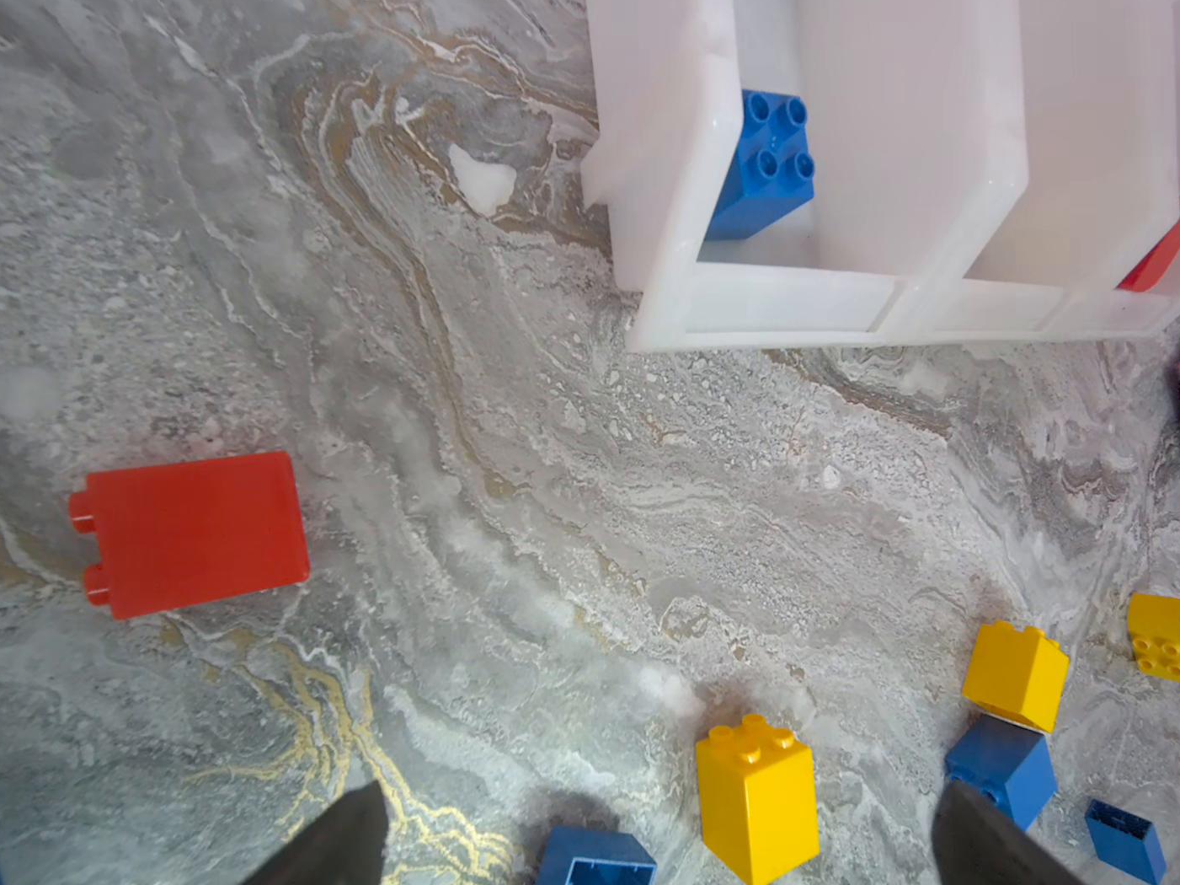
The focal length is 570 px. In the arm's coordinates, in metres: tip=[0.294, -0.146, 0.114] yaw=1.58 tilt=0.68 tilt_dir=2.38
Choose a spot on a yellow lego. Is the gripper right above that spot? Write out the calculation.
Yellow lego: at (758, 776)
Where the gripper would land: (494, 661)
Error right in the picture ~ 0.083 m
Error up in the picture ~ -0.042 m
Picture right, in the arm's axes = (cos(yaw), sin(yaw)) = (cos(1.58), sin(1.58)) = (-0.009, 1.000)
Picture up, in the arm's axes = (-sin(yaw), cos(yaw)) = (-1.000, -0.009)
Move = error right * picture right + error up * picture up = 0.083 * (-0.009, 1.000) + (-0.042) * (-1.000, -0.009) = (0.041, 0.083) m
Goal = tip + move = (0.294, -0.146) + (0.041, 0.083) = (0.335, -0.063) m
Length of the move = sqrt(0.041**2 + 0.083**2) = 0.093 m
Lined up (within 0.02 m)? 0.093 >= 0.02, so no
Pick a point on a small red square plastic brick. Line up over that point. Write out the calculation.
Small red square plastic brick: at (202, 533)
Where the gripper would land: (494, 661)
Error right in the picture ~ -0.073 m
Error up in the picture ~ 0.042 m
Picture right, in the arm's axes = (cos(yaw), sin(yaw)) = (cos(1.58), sin(1.58)) = (-0.009, 1.000)
Picture up, in the arm's axes = (-sin(yaw), cos(yaw)) = (-1.000, -0.009)
Move = error right * picture right + error up * picture up = -0.073 * (-0.009, 1.000) + 0.042 * (-1.000, -0.009) = (-0.041, -0.073) m
Goal = tip + move = (0.294, -0.146) + (-0.041, -0.073) = (0.253, -0.219) m
Length of the move = sqrt((-0.041)**2 + (-0.073)**2) = 0.084 m
Lined up already (within 0.02 m)? 0.084 >= 0.02, so no
